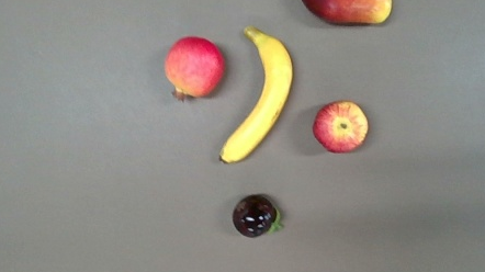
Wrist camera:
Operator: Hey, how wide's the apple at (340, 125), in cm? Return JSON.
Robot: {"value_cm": 6.7}
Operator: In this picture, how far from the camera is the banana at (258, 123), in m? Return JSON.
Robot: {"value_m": 0.584}
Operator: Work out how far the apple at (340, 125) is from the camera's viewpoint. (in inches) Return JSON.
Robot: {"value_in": 21.7}
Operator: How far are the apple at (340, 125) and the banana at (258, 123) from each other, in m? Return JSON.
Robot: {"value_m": 0.111}
